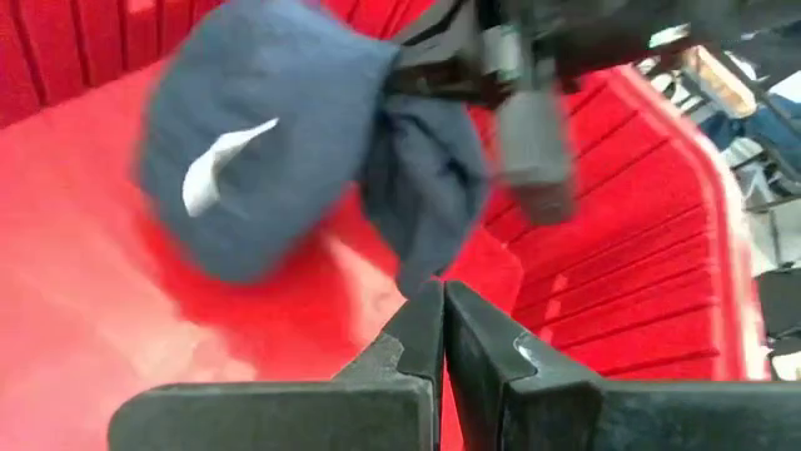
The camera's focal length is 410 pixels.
### Before grasping the dark blue-black garment @ 270,62, what lateral and vertical alignment move is needed? (in meters)
0.079 meters left, then 0.065 meters up

### Would the hand remain short of the dark blue-black garment @ 270,62 following a 0.3 meters forward move along its axis? True or false?
False

